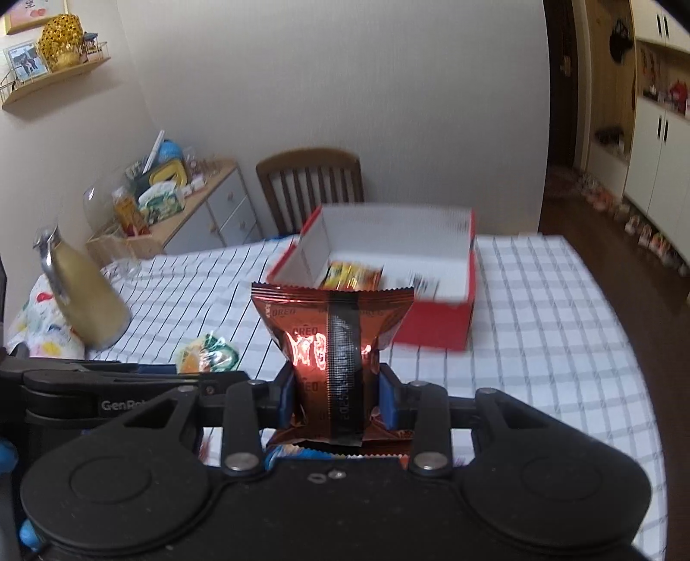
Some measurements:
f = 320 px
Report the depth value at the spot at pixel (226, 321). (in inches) 22.1 in
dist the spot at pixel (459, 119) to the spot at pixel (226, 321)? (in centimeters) 105.7 cm
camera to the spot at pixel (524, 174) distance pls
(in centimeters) 110.1 cm
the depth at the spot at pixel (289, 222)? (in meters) 1.399 m
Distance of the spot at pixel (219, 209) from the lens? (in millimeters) 1114 mm
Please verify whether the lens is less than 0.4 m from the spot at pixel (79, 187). no
